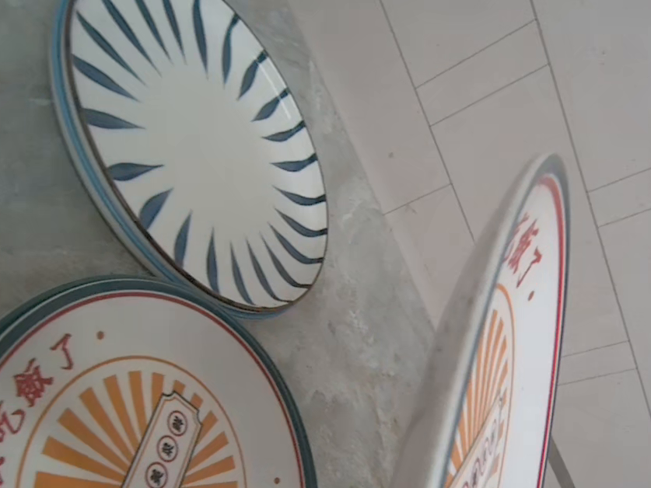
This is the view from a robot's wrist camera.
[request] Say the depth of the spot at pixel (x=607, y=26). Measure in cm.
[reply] The depth is 49.0 cm.
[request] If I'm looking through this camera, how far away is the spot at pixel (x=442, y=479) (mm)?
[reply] Around 72 mm.
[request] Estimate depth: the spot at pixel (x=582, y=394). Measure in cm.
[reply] Estimated at 62.1 cm.
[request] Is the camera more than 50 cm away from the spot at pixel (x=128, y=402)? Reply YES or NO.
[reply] NO.
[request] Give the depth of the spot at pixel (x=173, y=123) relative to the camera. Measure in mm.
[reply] I'd say 325 mm.
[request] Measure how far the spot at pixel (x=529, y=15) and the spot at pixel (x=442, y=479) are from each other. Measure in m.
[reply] 0.517 m or so.
